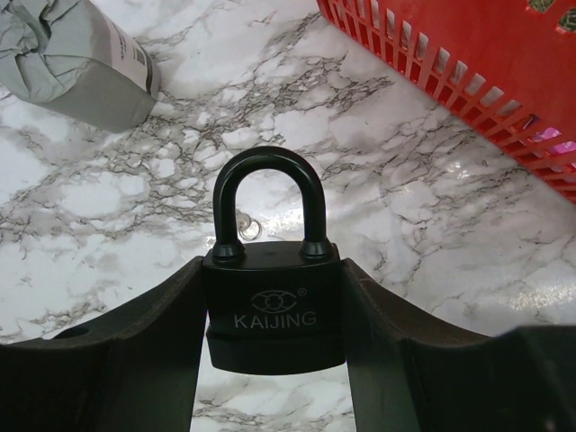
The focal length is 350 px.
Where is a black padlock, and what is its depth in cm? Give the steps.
Position in the image: (271, 292)
Opposite edges: (268, 146), (275, 374)
Size in the image = √((275 - 268)² + (374 - 146)²) = 228 px
True size ≈ 8.5 cm
Distance = focal length × true size / size in the image = 350 × 8.5 / 228 = 13.0 cm
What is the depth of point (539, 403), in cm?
3.5
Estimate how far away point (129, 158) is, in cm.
39.8
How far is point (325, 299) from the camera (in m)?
0.131
